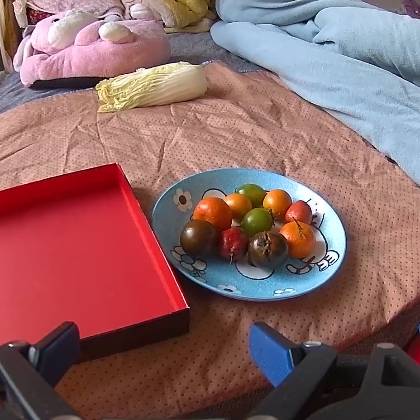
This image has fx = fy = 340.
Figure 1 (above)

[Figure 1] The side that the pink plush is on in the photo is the left.
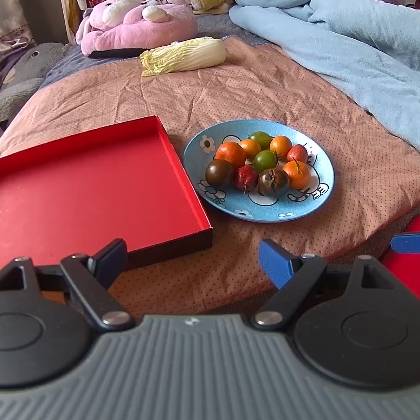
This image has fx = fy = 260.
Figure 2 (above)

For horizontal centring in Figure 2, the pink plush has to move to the right.
